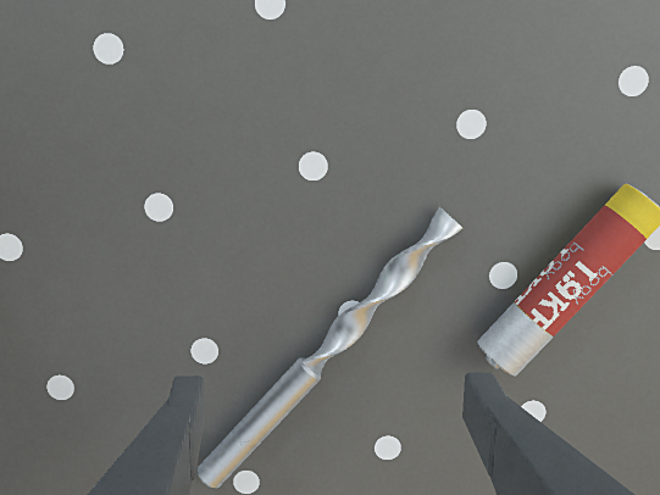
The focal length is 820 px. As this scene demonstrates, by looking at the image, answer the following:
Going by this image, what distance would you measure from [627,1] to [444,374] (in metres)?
0.084

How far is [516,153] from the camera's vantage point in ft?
0.549

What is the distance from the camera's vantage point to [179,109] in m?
0.162

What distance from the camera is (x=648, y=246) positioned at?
0.174 meters

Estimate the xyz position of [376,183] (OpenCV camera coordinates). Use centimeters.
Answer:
(0.9, -1.3, 16.8)

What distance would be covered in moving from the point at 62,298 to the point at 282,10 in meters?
0.075

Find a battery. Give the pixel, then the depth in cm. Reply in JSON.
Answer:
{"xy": [571, 279], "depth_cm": 16.4}

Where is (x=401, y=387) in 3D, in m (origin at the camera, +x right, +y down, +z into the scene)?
(0.016, 0.030, 0.180)

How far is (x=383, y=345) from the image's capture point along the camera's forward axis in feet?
0.580

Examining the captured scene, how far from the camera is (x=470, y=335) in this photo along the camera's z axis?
177 mm

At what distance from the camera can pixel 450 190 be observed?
16.9 centimetres

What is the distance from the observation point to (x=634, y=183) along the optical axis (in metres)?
0.170

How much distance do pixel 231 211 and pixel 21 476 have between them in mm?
78

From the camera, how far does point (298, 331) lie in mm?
175
